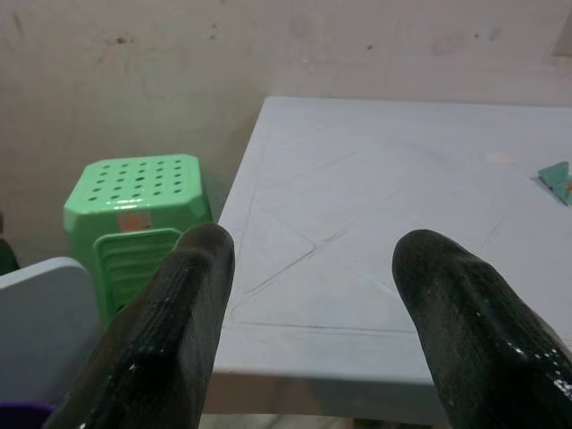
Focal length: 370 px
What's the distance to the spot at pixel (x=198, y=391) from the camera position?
about 0.070 m
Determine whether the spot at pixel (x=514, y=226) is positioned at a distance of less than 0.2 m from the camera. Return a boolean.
false
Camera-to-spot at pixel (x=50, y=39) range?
about 0.851 m
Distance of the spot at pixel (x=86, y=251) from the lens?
about 0.713 m
